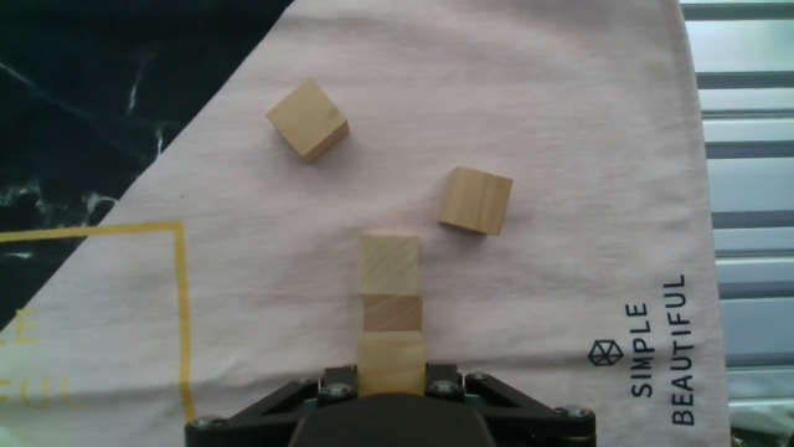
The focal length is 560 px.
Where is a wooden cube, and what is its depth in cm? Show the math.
Position in the image: (387, 252)
Endpoints: (388, 235), (388, 294)
Apparent span = 294 - 235 = 59 px
Actual span ≈ 3.0 cm
Depth = focal length × actual span / apparent span = 560 × 3.0 / 59 = 28.5 cm
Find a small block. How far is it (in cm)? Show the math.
Position in the image: (392, 311)
Endpoints: (364, 313), (421, 313)
Apparent span = 421 - 364 = 57 px
Actual span ≈ 2.9 cm
Depth = focal length × actual span / apparent span = 560 × 2.9 / 57 = 28.5 cm
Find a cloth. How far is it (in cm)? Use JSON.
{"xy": [536, 92], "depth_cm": 31.4}
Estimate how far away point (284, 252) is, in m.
0.31
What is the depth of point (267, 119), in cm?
31.0
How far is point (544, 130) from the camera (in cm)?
31.3
